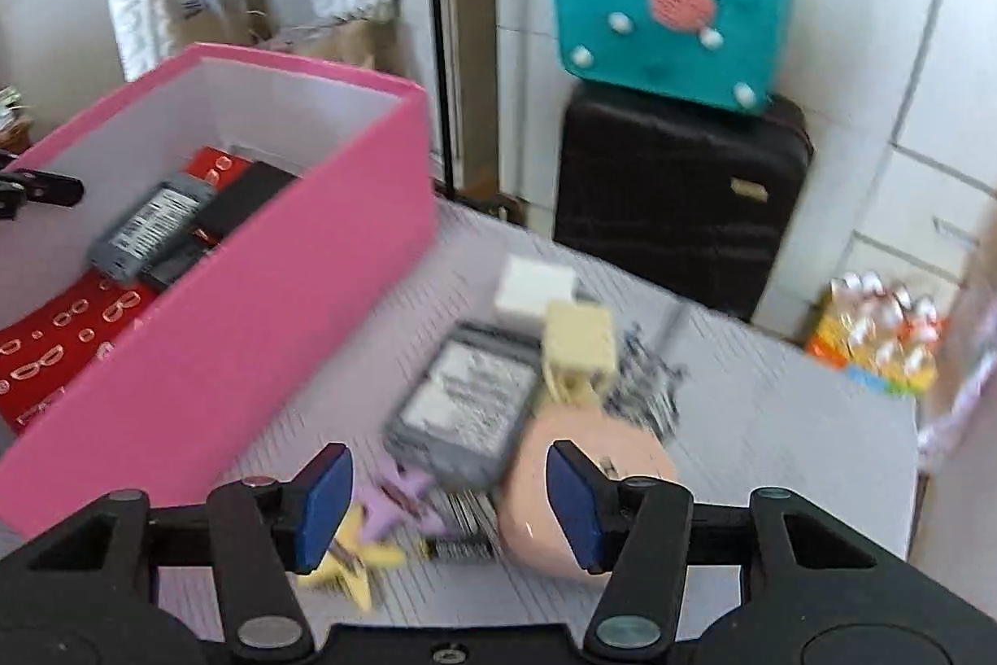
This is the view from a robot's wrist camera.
the cream plug aperture needed = 3.4cm
foreground pick, the white cube vs the black suitcase = The white cube
the teal felt bag vs the cream plug farther = The teal felt bag
